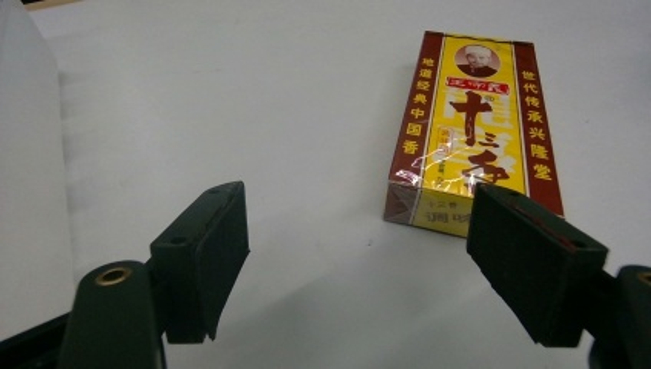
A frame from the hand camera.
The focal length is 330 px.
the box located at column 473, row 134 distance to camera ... 13.4 cm
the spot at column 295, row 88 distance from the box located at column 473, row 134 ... 10.7 cm
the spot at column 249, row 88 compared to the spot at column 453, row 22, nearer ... the spot at column 249, row 88
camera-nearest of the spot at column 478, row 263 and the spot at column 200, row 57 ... the spot at column 478, row 263
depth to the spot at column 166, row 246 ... 6.3 cm
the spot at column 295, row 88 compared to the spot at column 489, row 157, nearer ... the spot at column 489, row 157
